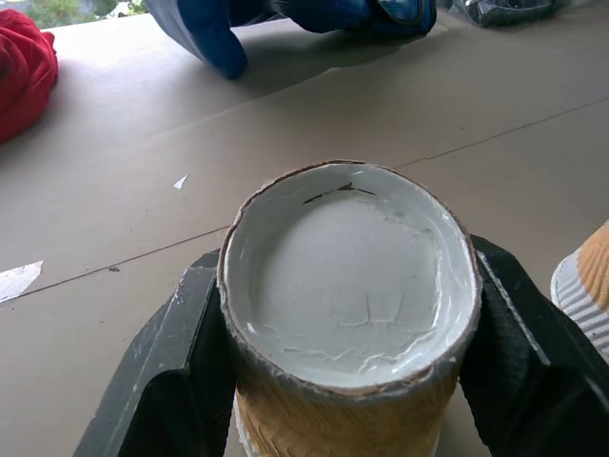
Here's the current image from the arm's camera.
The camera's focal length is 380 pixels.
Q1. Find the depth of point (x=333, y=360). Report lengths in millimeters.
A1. 64 millimeters

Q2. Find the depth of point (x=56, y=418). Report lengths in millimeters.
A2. 132 millimeters

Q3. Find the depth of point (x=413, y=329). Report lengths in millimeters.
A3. 67 millimeters

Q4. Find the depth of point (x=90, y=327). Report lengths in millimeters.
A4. 163 millimeters

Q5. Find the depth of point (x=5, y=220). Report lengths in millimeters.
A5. 220 millimeters

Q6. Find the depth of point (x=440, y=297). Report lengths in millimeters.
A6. 70 millimeters

